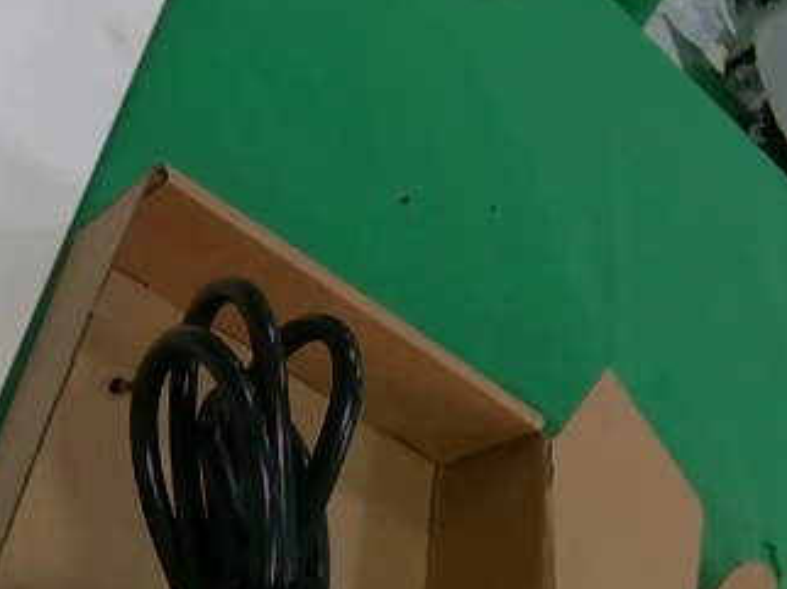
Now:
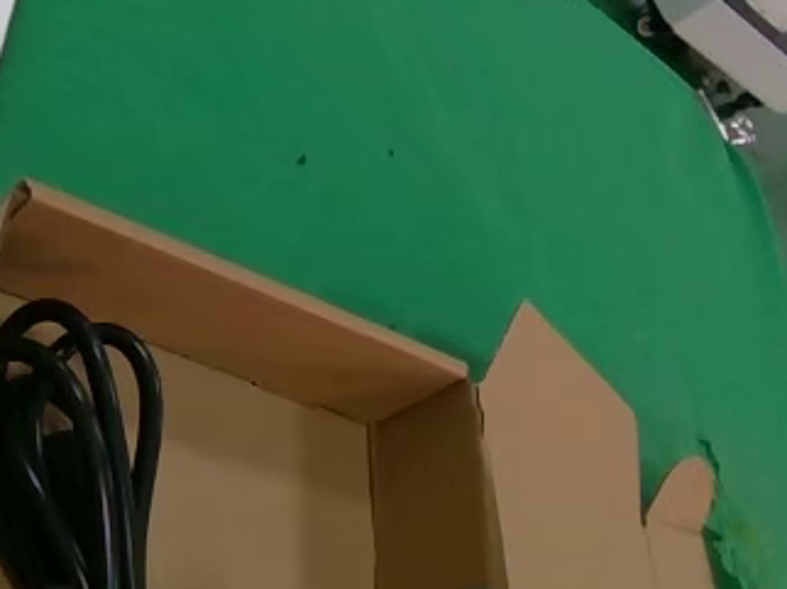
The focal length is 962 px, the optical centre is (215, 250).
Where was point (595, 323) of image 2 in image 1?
[672, 408]
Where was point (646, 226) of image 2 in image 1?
[737, 322]
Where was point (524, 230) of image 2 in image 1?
[613, 305]
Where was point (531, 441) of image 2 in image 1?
[597, 503]
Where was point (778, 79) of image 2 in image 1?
out of view
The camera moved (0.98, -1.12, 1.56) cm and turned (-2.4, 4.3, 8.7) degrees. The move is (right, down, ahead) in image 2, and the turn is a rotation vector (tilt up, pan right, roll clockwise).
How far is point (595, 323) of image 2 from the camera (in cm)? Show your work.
In image 1: (672, 408)
Lens distortion: small
Corrected for the turn = (672, 408) rotated by (2.4, -4.3, -8.7) degrees = (600, 300)
Shift in y = 300 - 323 = -23 px
Pixels from centre = 300 - 250 = 50 px
Depth = (focal length * move down - pixels from centre * move ahead) / shift = (962 * (-1.12) - 50 * 1.56) / (-23) = (-1077.44 - 78) / (-23) = -1155.44 / (-23) = 50.2 cm
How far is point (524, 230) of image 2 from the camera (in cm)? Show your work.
In image 1: (613, 305)
Lens distortion: small
Corrected for the turn = (613, 305) rotated by (2.4, -4.3, -8.7) degrees = (532, 210)
Shift in y = 210 - 230 = -20 px
Pixels from centre = 210 - 250 = -40 px
Depth = (focal length * move down - pixels from centre * move ahead) / shift = (962 * (-1.12) - (-40) * 1.56) / (-20) = (-1077.44 - (-62.4)) / (-20) = -1015.04 / (-20) = 50.8 cm
